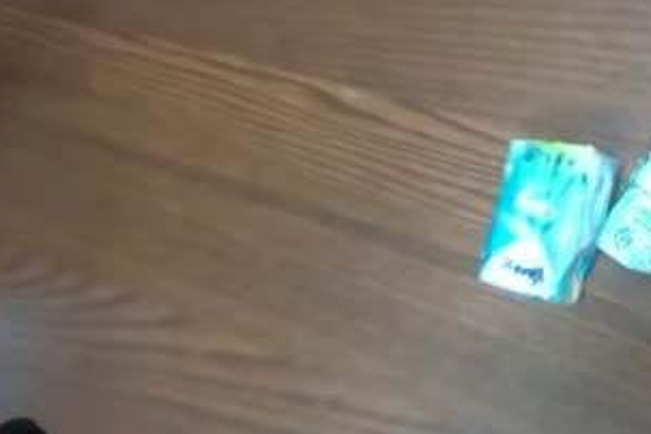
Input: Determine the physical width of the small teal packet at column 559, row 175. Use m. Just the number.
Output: 0.051
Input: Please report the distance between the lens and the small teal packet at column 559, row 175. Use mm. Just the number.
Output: 333
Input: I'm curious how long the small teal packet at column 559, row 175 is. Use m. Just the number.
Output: 0.074
